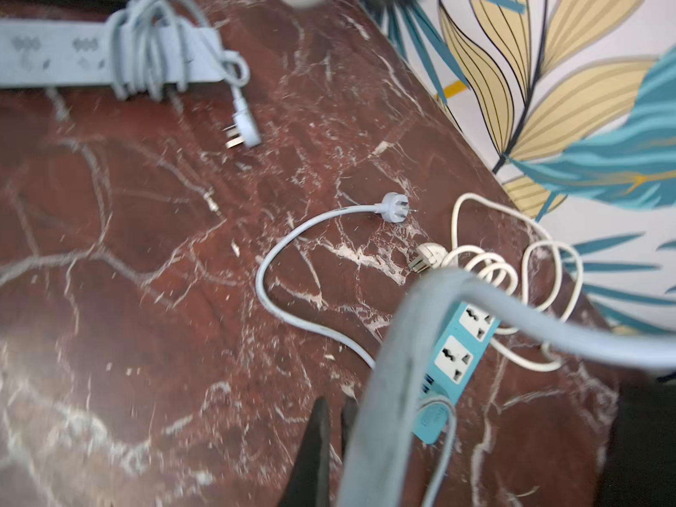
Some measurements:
### Camera-to-surface at column 131, row 205 range? No need to be exact.
27 centimetres

### Camera-to-surface at column 270, row 490 range? No need to be exact.
25 centimetres

### Camera-to-surface at column 106, row 451 range? No need to be exact.
22 centimetres

### Camera-to-surface at column 165, row 406 range? No need to be exact.
24 centimetres

### Camera-to-surface at column 500, row 246 range? No need to be exact.
44 centimetres

### Camera-to-surface at column 147, row 297 range? No need to be exact.
25 centimetres

